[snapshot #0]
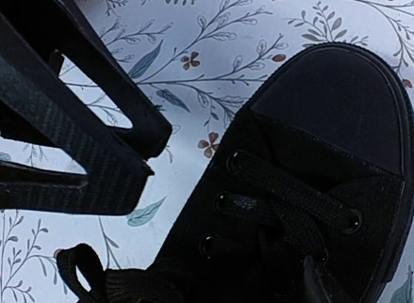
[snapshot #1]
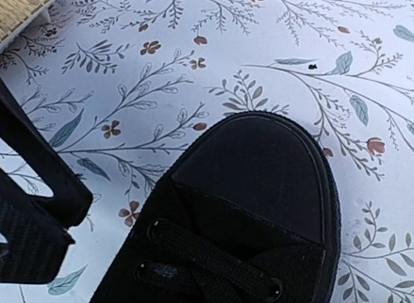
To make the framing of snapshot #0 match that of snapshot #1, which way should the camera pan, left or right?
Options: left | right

right

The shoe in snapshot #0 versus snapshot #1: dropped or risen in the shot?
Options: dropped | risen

risen

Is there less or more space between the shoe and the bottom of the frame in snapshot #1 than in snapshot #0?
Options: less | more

less

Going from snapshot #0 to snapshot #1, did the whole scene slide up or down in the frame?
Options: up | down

down

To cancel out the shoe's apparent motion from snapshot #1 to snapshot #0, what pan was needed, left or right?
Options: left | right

right

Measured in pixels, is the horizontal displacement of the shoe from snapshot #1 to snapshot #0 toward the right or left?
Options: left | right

right

